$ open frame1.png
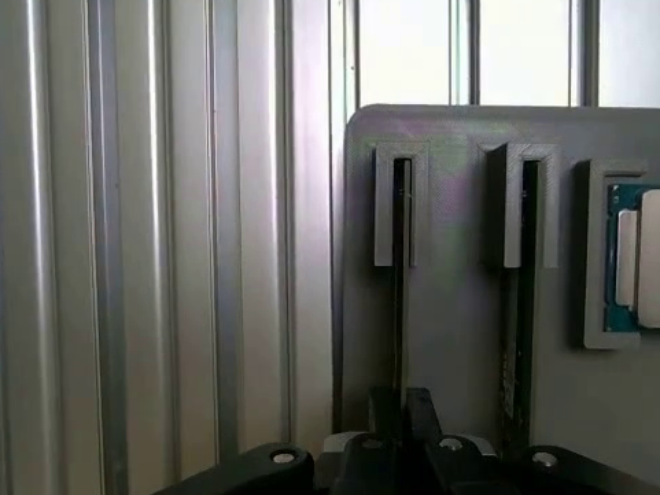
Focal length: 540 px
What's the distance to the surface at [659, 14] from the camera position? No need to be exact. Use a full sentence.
The depth of the surface at [659, 14] is 7 in.
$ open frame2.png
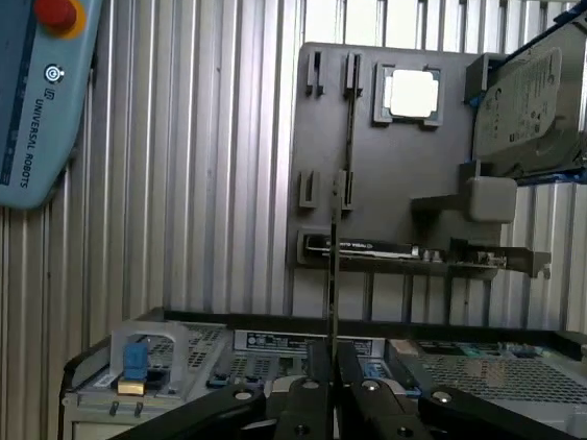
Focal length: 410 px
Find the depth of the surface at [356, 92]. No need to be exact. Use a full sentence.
In camera coordinates, the surface at [356, 92] has a depth of 15 in.
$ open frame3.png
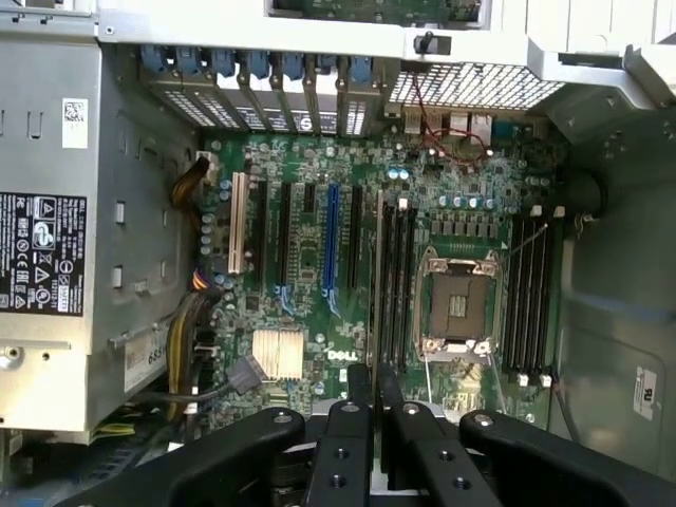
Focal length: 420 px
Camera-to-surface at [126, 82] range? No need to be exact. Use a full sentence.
From the lens, the surface at [126, 82] is about 9 in away.
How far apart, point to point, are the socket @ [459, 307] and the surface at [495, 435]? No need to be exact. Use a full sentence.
The straight-line distance between the socket @ [459, 307] and the surface at [495, 435] is 11 in.
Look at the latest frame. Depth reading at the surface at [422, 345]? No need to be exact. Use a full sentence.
The distance from the camera to the surface at [422, 345] comes out to 15 in.
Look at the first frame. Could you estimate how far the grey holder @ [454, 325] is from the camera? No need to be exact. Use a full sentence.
The distance between the lens and the grey holder @ [454, 325] is 7 in.
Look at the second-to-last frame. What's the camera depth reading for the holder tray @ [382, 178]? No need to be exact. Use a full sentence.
Judging by eye, the holder tray @ [382, 178] is 16 in from the camera.
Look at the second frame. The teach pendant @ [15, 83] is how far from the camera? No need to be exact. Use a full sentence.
The camera sees the teach pendant @ [15, 83] at a depth of 14 in.
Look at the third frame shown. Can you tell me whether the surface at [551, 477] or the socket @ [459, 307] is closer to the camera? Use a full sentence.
Comparing how far the surface at [551, 477] and the socket @ [459, 307] are from the camera, the nearer is the surface at [551, 477].
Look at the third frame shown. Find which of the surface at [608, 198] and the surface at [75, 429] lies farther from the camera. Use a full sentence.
Measured from the camera, the farther of the surface at [608, 198] and the surface at [75, 429] is the surface at [608, 198].
